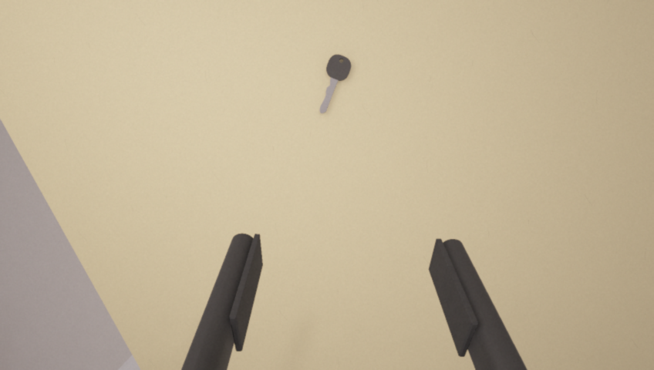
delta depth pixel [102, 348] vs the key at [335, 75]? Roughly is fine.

1.14m

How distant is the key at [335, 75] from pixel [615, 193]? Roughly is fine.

0.29m

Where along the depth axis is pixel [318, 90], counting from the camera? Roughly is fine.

0.31m

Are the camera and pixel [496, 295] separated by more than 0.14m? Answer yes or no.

Yes

